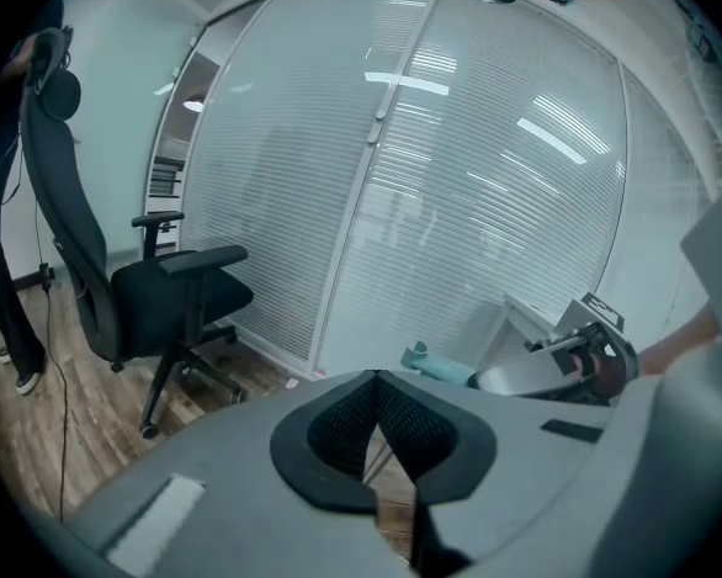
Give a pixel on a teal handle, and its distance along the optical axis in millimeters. (x=439, y=365), 139mm
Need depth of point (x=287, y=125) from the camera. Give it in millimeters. 588mm
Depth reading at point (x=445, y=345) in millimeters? 691mm
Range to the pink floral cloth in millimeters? not in the image
